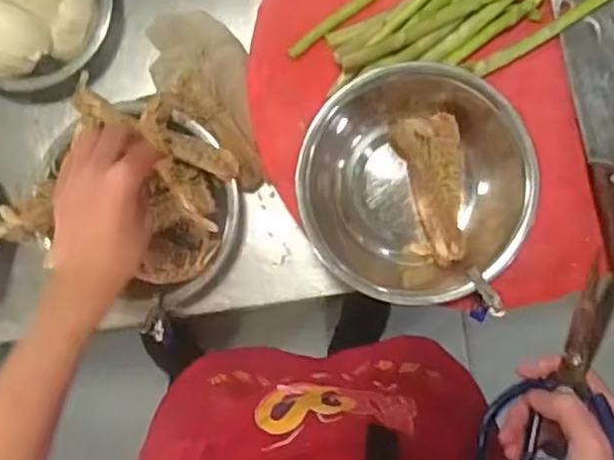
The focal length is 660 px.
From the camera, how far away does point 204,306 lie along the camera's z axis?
2.465ft

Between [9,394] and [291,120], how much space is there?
1.167 ft

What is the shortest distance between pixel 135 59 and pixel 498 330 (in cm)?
109.4

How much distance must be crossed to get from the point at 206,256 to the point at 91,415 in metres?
0.995

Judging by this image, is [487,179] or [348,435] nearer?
[348,435]

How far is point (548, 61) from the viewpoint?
2.075 feet

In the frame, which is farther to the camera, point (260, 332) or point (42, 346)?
point (260, 332)

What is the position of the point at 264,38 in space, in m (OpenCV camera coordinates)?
(-0.043, -0.191, 0.653)

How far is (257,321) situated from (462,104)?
102.5cm

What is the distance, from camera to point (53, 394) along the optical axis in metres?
0.449

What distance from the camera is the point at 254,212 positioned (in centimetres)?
74.9

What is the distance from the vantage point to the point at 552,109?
637 millimetres

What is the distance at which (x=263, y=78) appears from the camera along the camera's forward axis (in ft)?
2.152

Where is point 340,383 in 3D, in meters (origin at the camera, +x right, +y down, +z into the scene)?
(0.032, 0.146, 0.626)

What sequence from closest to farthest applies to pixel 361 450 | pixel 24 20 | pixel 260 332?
pixel 361 450 < pixel 24 20 < pixel 260 332

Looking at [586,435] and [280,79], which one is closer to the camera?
[586,435]

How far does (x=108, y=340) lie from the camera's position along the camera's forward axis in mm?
1530

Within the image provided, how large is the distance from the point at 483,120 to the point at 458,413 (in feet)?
0.929

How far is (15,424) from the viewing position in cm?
42.7

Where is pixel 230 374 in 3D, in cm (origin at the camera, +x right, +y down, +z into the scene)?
(-8.4, 15.9, 71.9)

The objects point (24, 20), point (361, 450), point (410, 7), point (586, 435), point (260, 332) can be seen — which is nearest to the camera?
point (586, 435)

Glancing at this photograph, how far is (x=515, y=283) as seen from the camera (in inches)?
25.52

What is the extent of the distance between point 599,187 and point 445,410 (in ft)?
0.839
